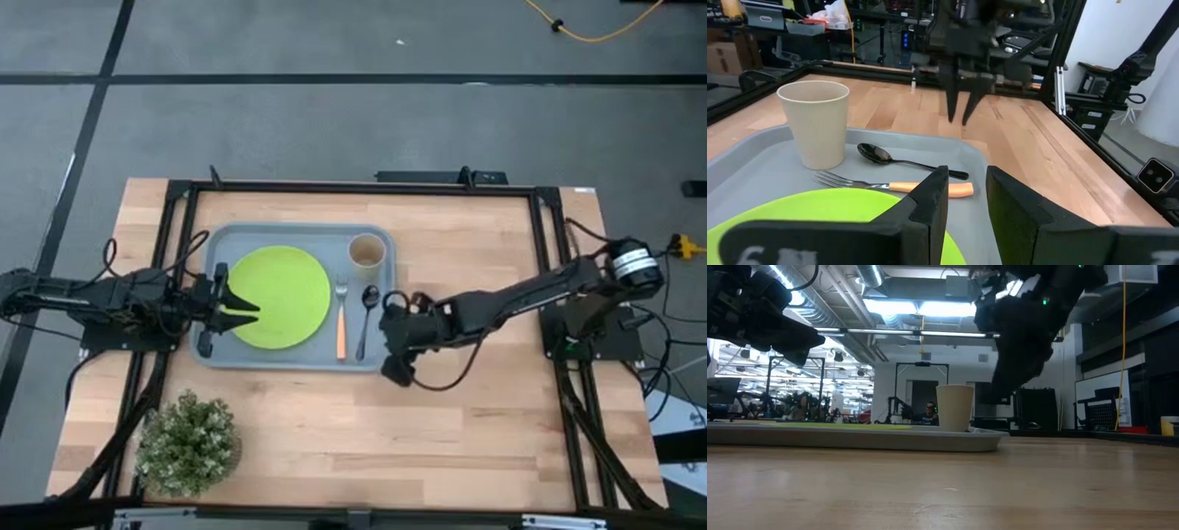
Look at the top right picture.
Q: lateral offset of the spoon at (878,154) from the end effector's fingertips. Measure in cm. Left: 11.1 cm
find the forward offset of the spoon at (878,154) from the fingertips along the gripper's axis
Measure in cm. 23.0 cm
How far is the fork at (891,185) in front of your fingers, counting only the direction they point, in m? 0.179 m
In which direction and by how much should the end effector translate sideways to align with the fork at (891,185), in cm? Left: 8.2 cm
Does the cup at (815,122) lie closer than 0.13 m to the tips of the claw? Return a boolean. False
